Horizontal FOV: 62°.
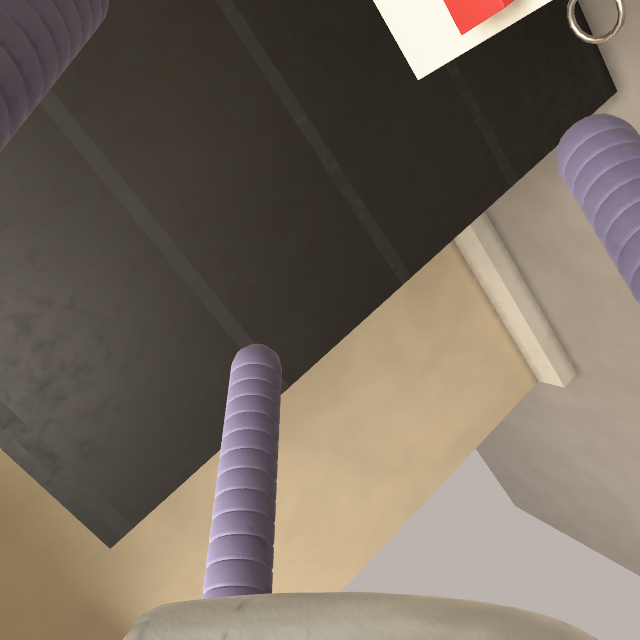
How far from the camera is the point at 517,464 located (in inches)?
156.00

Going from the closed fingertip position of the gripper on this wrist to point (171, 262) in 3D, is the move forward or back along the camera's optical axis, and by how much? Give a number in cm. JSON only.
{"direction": "forward", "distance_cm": 90.5}

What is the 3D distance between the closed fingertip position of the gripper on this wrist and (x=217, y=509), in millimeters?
87

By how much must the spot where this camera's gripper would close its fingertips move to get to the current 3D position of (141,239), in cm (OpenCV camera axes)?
(-34.2, -12.1, 88.0)

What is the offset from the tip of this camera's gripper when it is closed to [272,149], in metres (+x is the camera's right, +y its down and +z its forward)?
(-0.097, -0.322, 0.964)

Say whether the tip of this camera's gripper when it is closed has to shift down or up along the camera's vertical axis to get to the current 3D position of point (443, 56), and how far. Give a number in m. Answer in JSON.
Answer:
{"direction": "up", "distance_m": 0.364}

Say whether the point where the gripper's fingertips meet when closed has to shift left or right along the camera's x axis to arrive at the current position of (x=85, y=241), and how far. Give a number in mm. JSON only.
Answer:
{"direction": "left", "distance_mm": 433}

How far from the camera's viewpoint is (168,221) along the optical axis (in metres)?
1.033

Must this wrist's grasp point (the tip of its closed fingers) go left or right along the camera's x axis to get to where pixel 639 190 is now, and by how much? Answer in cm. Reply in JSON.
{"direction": "right", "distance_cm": 6.1}

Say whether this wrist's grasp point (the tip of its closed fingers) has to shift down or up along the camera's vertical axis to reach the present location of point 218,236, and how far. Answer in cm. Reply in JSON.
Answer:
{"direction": "up", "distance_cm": 13.6}

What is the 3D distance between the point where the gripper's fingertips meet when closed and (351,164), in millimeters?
1084

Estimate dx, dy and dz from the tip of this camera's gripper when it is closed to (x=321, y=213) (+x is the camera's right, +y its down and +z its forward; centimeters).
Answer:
(0.5, -19.9, 101.8)

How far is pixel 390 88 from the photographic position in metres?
1.194

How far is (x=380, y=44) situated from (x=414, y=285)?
1282 millimetres

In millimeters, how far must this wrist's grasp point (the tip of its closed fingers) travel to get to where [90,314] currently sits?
958

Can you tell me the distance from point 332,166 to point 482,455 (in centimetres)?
384.4

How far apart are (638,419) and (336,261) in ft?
6.463

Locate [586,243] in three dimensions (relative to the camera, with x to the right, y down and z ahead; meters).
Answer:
(0.975, -0.280, 1.934)

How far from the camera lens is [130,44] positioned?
98.1 cm

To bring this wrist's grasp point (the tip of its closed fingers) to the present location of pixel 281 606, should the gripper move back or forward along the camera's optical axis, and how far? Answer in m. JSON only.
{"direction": "back", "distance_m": 0.097}
